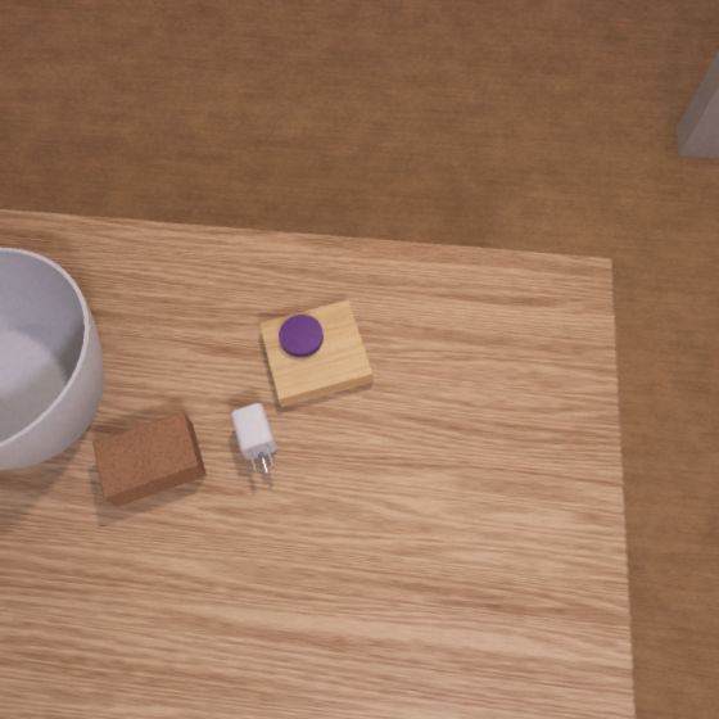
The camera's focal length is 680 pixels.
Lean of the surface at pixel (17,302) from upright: 17 degrees
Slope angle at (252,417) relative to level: 0 degrees
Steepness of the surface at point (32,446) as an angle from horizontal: 79 degrees
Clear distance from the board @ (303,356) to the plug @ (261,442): 1.3 centimetres
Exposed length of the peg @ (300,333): 0.8 centimetres
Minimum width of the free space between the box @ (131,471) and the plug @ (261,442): 3.1 centimetres
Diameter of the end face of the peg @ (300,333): 3.5 centimetres
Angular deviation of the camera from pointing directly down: 26 degrees
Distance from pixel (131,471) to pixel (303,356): 15.1 centimetres
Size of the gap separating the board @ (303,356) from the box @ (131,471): 6.9 centimetres
